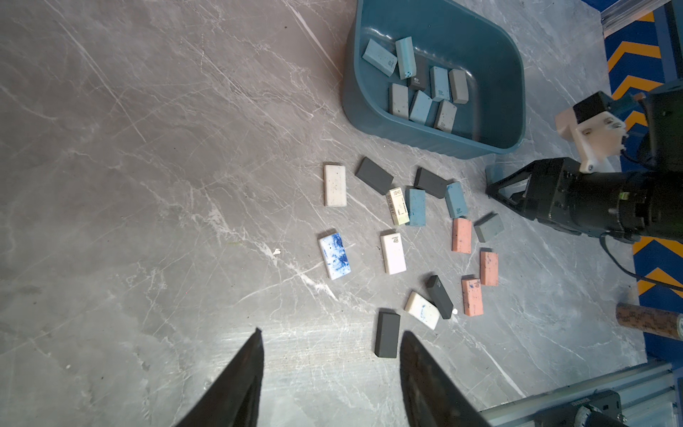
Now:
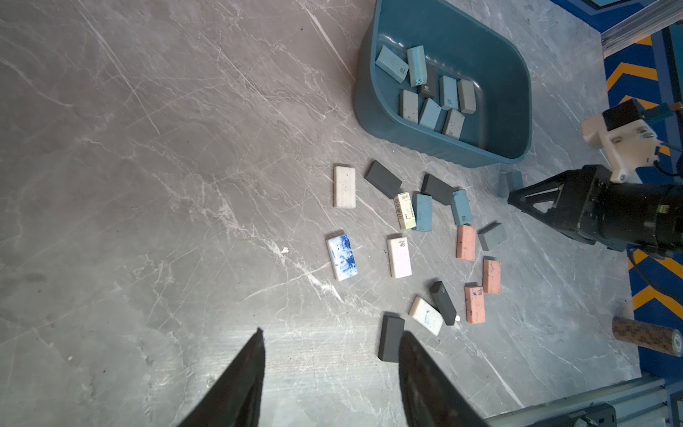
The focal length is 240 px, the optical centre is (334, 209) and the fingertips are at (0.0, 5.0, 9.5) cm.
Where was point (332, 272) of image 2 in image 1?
[325, 271]
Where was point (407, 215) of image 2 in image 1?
[399, 211]
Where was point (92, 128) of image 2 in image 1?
[78, 140]
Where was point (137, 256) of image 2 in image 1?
[129, 264]
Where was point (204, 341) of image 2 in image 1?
[199, 344]
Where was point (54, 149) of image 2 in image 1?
[41, 163]
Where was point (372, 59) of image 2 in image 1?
[356, 54]
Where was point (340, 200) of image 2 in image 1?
[331, 198]
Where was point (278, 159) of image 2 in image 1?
[266, 161]
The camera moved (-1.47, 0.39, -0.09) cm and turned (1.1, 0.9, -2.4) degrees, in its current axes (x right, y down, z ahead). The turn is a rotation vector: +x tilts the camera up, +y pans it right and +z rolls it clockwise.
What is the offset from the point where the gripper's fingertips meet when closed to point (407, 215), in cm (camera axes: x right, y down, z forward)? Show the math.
Match in image 1: (399, 211)
Lens distortion: small
Corrected for the turn = (399, 211) rotated by (-1.1, -0.9, 2.4) degrees = (395, 218)
Parallax in x = 395 - 407 = -12 px
Pixels from centre = 395 - 334 = 61 px
Depth = (focal length × move right - pixels from centre × move ahead) / parallax = (240 × (-1.47) - 61 × (-0.09)) / (-12) = (-352.8 - (-5.49)) / (-12) = -347.31 / (-12) = 28.9 cm
Right of the camera = (x - centre x) × depth / focal length = (407 - 334) × 28.9 / 240 = 8.8 cm
Down from the camera = (y - centre y) × depth / focal length = (215 - 209) × 28.9 / 240 = 0.7 cm
Offset = (right, down, depth) - fingertips = (8.8, 0.7, 28.9) - (0.0, 5.0, 9.5) = (8.8, -4.3, 19.4) cm
Between the fingers? no
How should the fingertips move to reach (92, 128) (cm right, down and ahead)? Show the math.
Match in image 1: (78, 140)
Lens distortion: small
Corrected for the turn = (78, 140) rotated by (-1.1, -0.9, 2.4) degrees = (74, 133)
Parallax in x = 74 - 92 = -18 px
Pixels from centre = 74 - 334 = -260 px
Depth = (focal length × move right - pixels from centre × move ahead) / parallax = (240 × (-1.47) - (-260) × (-0.09)) / (-18) = (-352.8 - 23.4) / (-18) = -376.2 / (-18) = 20.9 cm
Right of the camera ≈ -21.1 cm
Down from the camera ≈ -6.6 cm
Offset = (right, down, depth) - fingertips = (-21.1, -6.6, 20.9) - (0.0, 5.0, 9.5) = (-21.1, -11.6, 11.4) cm
Between the fingers? no
